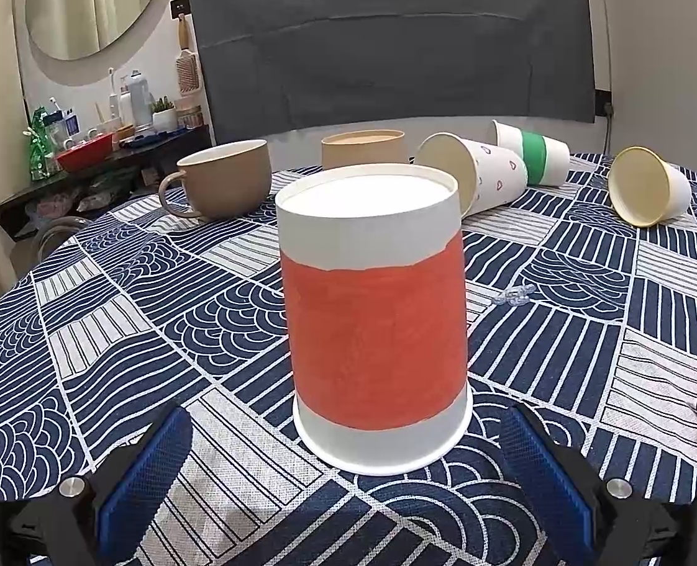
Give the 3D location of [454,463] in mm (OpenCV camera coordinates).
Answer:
(38, 64, 123)

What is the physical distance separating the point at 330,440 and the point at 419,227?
0.079m

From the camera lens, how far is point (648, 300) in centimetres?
18.9

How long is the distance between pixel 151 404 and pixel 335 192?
5.33 inches

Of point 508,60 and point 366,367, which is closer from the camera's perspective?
point 366,367

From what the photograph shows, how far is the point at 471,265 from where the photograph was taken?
0.809ft

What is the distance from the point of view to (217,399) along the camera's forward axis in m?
0.162

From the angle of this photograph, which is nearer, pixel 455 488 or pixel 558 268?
pixel 455 488

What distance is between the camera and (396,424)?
0.114m

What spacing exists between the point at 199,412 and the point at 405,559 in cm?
10.8

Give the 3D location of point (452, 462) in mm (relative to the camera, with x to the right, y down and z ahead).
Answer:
(38, 64, 123)

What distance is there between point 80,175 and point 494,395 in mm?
1022

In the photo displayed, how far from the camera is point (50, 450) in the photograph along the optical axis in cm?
13.2

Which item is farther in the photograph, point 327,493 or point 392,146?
point 392,146

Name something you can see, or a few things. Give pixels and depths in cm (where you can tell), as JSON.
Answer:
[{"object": "tan mug", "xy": [221, 178], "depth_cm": 34.8}, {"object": "orange band", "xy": [377, 325]}]

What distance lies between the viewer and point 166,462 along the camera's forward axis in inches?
3.56

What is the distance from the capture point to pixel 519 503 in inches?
4.10

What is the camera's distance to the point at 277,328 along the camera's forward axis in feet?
0.678
